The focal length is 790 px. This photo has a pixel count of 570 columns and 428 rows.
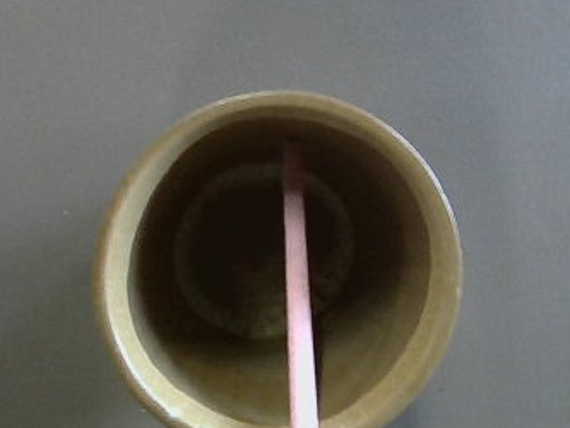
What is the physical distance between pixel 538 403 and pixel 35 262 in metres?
0.203

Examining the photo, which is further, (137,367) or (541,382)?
(541,382)

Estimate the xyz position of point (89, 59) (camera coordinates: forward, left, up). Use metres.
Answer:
(0.306, 0.076, 0.060)

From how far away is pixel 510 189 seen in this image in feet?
1.024

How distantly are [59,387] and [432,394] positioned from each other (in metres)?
0.145

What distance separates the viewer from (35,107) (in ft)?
1.001

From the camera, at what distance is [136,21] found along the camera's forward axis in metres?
0.307

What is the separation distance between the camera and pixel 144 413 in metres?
0.305

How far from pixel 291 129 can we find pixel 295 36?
116 mm

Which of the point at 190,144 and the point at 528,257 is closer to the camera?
the point at 190,144

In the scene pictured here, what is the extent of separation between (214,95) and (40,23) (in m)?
0.074

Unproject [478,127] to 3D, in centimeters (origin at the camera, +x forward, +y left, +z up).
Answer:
(31.2, -7.5, 3.3)

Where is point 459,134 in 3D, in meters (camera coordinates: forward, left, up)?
(0.312, -0.067, 0.031)

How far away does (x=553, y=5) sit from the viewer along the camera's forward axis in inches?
12.35

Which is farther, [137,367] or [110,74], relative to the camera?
[110,74]

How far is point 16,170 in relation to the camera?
304mm

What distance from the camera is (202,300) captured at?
0.979 ft

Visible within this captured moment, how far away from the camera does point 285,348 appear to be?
28.1 cm

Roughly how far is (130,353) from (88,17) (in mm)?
173

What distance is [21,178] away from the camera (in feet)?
0.999

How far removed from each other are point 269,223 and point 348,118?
12.4cm
